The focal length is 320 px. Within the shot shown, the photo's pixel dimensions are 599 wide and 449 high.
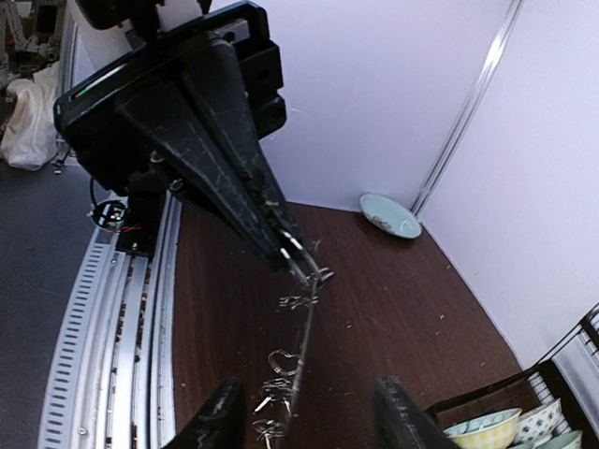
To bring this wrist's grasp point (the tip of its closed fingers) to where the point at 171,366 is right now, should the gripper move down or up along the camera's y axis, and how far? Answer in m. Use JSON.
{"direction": "down", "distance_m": 0.132}

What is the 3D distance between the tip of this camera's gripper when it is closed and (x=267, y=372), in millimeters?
345

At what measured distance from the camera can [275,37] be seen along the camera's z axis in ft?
1.984

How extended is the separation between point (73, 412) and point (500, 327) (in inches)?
32.70

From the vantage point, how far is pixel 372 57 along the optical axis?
0.676 m

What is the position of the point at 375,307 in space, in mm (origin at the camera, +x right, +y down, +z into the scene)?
(136, 162, 574)

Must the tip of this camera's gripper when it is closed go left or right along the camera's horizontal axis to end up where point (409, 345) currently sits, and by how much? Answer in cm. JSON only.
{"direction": "right", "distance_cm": 18.8}

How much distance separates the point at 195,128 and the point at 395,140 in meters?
0.819

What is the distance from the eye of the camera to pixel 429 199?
3.086 ft

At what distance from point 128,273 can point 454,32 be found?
35.75 inches

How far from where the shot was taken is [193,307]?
444mm

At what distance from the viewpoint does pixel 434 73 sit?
0.727 metres

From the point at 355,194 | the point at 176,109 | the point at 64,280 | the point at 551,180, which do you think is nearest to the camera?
the point at 176,109

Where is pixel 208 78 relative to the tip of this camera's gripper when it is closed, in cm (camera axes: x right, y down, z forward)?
(-3.4, -10.3, 0.5)

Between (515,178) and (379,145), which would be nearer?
(515,178)

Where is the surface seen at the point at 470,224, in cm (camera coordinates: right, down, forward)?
(45.1, 0.9, 78.0)

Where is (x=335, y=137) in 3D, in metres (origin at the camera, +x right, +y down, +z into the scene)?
(0.082, -0.213, 0.790)

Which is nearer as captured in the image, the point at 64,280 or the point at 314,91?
the point at 64,280

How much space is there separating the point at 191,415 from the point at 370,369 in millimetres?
276

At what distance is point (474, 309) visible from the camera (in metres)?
0.668

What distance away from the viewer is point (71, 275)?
1.286 ft

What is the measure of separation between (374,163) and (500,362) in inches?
23.87

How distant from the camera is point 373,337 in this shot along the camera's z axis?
51.1 cm

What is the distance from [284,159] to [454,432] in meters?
0.695

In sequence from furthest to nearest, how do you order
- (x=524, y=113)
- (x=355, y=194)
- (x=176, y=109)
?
(x=355, y=194) → (x=524, y=113) → (x=176, y=109)

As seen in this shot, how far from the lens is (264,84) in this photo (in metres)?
0.144

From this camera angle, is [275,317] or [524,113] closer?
[275,317]
